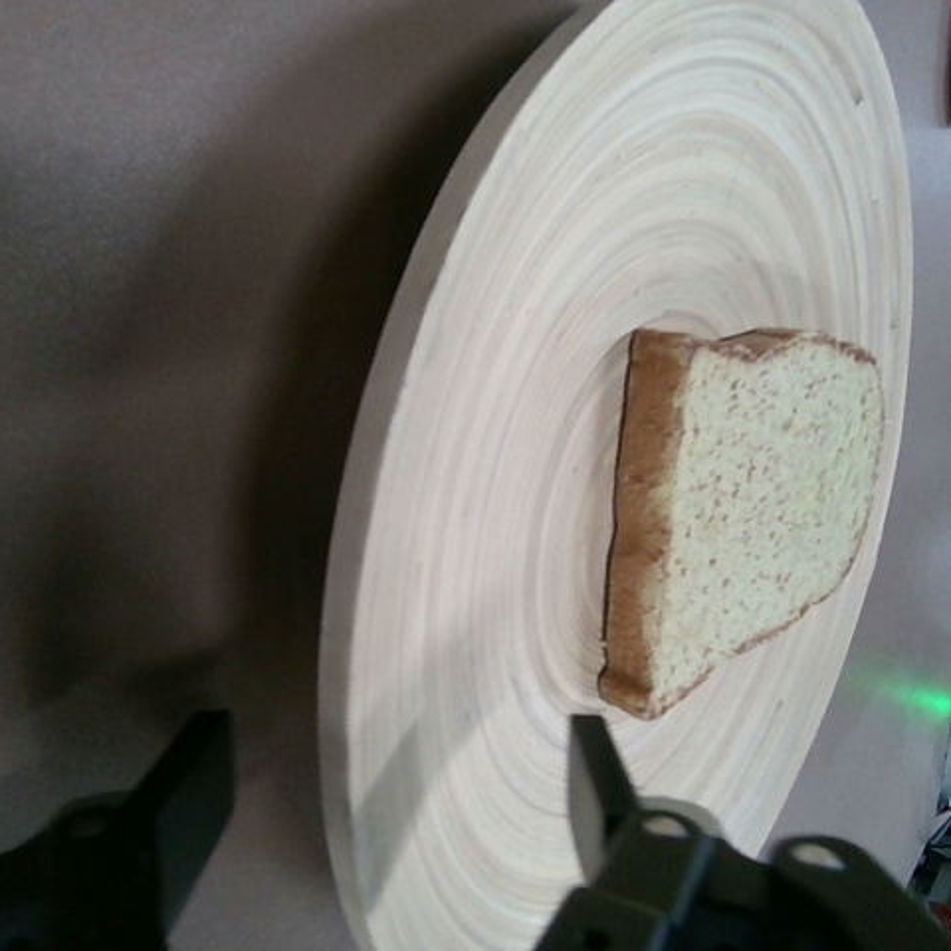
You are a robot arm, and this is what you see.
Please say if the plate @ (520,498) is on the left or right of the tool.
Right
am i left of the bread @ (747,506)
Answer yes or no.
Yes
distance camera the plate @ (520,498)
19.4 centimeters
